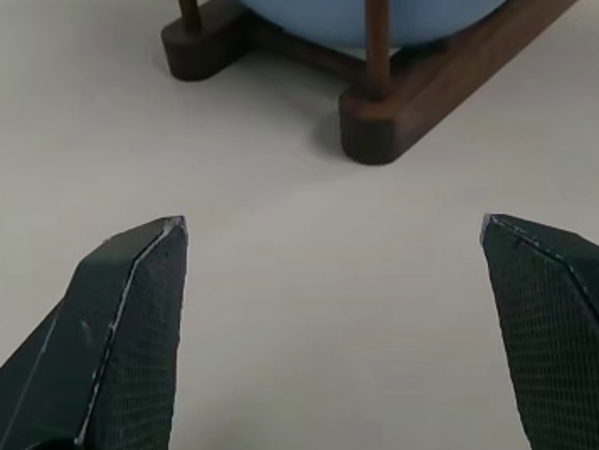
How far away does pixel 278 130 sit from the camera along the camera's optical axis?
24.2cm

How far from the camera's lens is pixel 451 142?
0.229 m

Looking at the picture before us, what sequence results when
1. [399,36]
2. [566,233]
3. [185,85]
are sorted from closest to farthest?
1. [566,233]
2. [399,36]
3. [185,85]

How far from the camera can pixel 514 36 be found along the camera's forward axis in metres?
0.256

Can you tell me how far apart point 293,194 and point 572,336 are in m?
0.146

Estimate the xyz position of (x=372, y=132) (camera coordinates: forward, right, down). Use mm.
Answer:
(215, 24, -30)

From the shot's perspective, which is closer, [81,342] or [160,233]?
[81,342]

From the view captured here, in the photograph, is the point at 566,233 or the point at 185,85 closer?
the point at 566,233

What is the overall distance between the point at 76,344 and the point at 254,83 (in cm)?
21.1

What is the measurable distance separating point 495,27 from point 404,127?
63 millimetres

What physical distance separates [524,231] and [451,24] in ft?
0.463

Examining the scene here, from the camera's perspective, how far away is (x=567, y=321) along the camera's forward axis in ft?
0.250

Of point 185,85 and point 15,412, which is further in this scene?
point 185,85

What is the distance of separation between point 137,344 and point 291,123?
0.584 ft

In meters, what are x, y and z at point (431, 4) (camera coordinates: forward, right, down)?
(0.202, 0.041, -0.068)

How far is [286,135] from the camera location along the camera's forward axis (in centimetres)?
23.9

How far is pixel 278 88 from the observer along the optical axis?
261mm

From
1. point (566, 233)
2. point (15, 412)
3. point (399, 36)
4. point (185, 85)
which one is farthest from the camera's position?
point (185, 85)

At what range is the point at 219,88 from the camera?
26.5 centimetres

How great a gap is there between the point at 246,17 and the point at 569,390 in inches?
9.10

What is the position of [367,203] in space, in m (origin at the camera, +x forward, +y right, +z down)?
(0.211, 0.021, -0.007)

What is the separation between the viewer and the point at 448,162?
222mm

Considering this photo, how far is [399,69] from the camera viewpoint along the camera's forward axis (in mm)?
229
